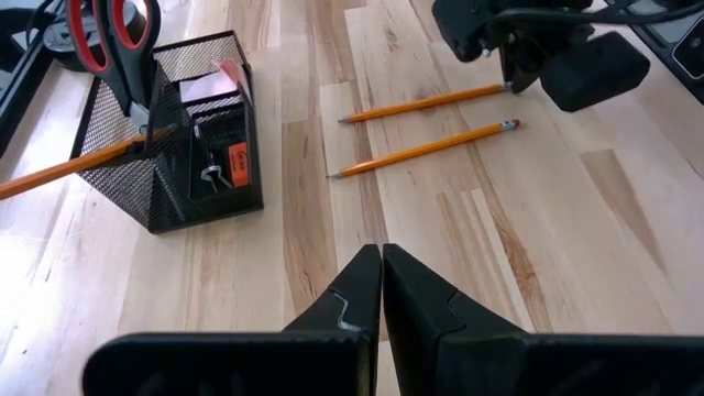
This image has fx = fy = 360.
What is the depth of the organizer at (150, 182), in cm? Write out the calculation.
True size ≈ 12.7 cm
Opposite edges: (154, 76), (188, 225)
Apparent size = sqrt((188 - 154)^2 + (225 - 76)^2) = 153 px
Depth = focal length * true size / apparent size = 360 * 12.7 / 153 = 29.9 cm
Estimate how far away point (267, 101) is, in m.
0.400
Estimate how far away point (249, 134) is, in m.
0.330
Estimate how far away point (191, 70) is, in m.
0.414
